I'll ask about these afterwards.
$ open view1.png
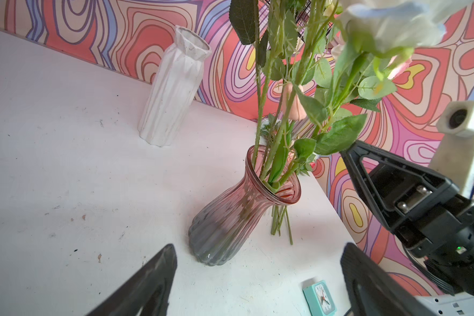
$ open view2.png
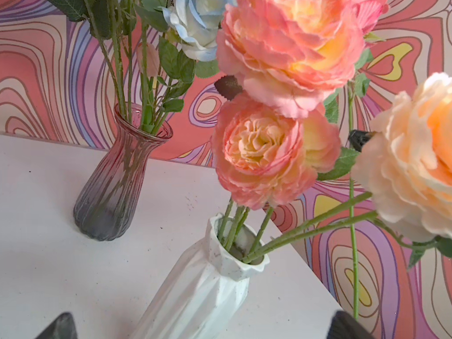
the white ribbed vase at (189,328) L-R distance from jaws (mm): 11 to the left
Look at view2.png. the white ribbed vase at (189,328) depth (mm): 299
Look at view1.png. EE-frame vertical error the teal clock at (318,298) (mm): 367 down
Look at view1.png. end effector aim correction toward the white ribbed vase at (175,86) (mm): 158 to the left; 38 up
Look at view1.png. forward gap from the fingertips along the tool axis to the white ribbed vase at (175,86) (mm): 306
